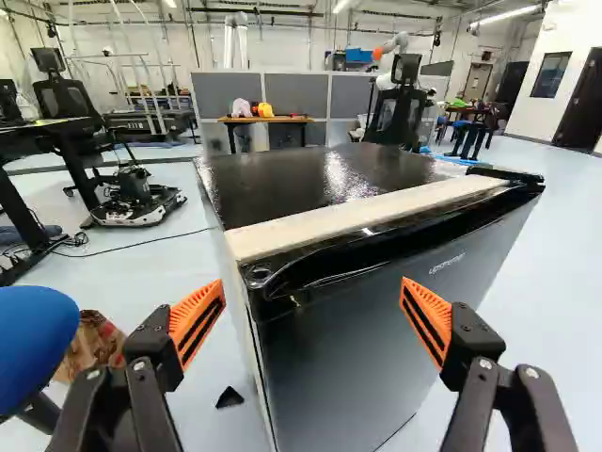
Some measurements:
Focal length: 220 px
Tell me how far into the scene the fridge at (367, 348) sits, measured from the camera. [cm] -> 27.2 cm.
Length of the straight line joining the pale strip at (367, 218) and the small black wedge at (229, 396) (cm)? -> 84.1 cm.
Guess how far the brown bag at (94, 347) is from the lens. [cm] -> 71.1 cm.
How much is the distance from the fridge at (367, 348) to the brown bag at (94, 347) (cm)? -> 91.2 cm.
Of the pale strip at (367, 218) and the small black wedge at (229, 396), which has the smaller depth? -> The pale strip.
Give the depth of the surface at (503, 123) relative to the camera. [cm] -> 622.4 cm.
